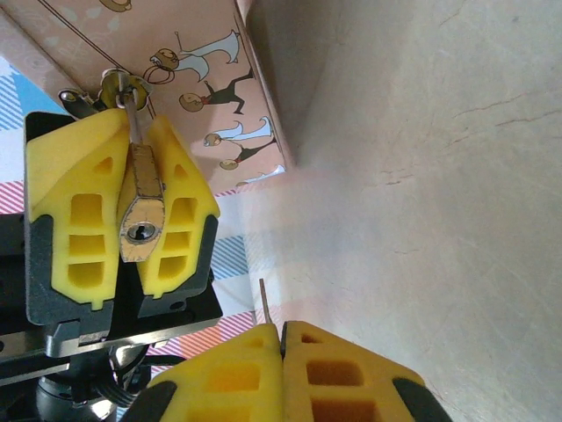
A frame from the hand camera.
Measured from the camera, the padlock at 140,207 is 0.100 m away.
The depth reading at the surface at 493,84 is 0.081 m.
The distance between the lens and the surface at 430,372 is 0.128 m.
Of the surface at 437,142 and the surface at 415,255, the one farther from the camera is the surface at 415,255.
